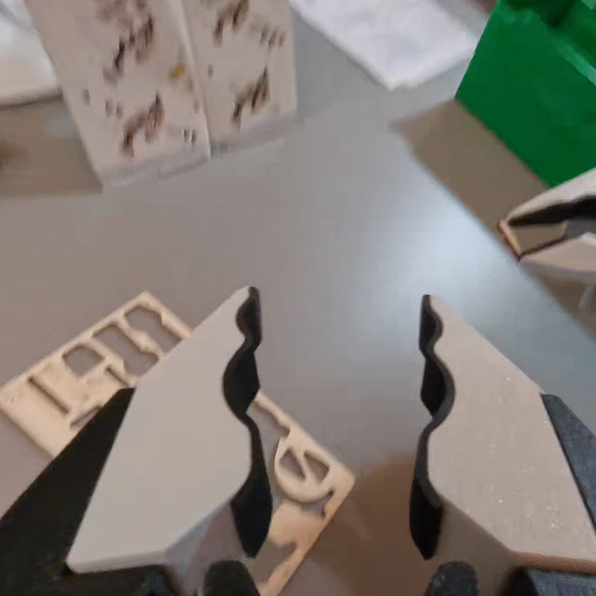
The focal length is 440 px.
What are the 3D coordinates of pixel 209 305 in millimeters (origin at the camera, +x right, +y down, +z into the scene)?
(-53, 7, 286)

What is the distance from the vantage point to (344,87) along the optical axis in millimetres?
457

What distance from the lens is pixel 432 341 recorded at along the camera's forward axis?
0.355ft

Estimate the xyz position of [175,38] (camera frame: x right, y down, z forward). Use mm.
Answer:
(-73, -161, 309)

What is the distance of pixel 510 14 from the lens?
461 millimetres

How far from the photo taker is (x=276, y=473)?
23.3 centimetres

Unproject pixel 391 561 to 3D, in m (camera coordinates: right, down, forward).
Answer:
(0.052, 0.144, 0.222)

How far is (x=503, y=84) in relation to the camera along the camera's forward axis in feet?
1.492

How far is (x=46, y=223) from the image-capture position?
0.955ft

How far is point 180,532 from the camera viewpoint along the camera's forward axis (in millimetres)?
64

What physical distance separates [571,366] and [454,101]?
32.8 centimetres

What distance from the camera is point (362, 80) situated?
473 mm

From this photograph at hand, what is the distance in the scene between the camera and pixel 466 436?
77mm
